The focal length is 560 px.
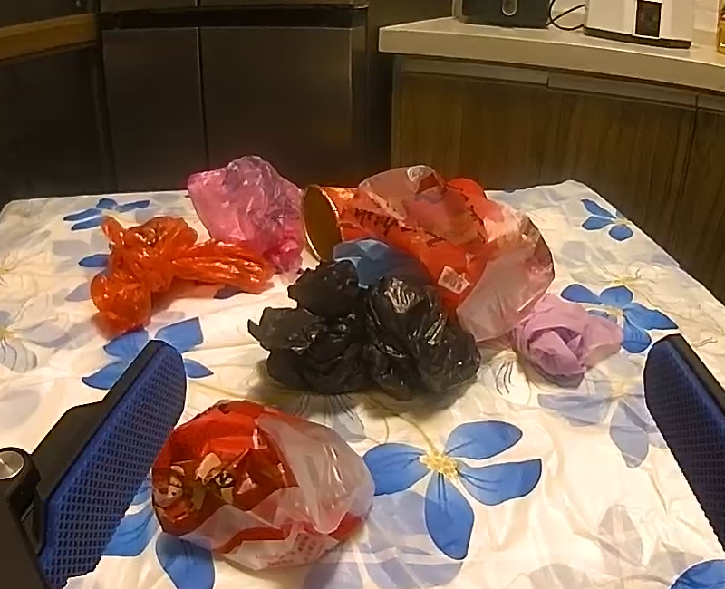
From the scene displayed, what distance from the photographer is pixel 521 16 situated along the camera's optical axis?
1.151 m

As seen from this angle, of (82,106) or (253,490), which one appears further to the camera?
(82,106)

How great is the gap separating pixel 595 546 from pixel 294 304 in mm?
279

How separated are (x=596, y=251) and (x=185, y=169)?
984mm

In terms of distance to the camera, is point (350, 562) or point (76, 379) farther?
point (76, 379)

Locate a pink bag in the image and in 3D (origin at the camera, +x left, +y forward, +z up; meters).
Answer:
(248, 203), at (0.098, 0.467, 0.075)

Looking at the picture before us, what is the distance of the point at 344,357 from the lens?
0.324 m

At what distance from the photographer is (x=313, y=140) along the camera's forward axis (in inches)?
42.08

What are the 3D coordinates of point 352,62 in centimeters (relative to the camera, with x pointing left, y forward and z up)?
(2.3, 95.8, 42.0)

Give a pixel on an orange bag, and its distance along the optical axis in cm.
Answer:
(162,271), 41.2 cm

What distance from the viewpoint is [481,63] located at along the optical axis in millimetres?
987

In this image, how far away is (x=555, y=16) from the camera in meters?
1.276

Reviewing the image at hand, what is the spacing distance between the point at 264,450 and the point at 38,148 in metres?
1.351

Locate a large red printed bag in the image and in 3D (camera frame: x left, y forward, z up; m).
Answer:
(452, 235), at (-0.060, 0.371, 0.039)

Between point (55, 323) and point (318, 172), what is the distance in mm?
775

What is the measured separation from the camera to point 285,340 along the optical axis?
12.27 inches

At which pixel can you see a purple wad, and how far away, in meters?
[561, 339], 0.357 meters

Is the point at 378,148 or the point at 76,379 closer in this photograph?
the point at 76,379

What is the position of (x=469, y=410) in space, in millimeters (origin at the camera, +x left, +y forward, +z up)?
(-65, 338, -73)

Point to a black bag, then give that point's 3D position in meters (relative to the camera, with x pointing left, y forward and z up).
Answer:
(371, 339), at (-0.005, 0.328, -0.026)

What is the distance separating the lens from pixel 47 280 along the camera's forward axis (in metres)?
0.446

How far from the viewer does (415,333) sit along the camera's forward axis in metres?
0.316
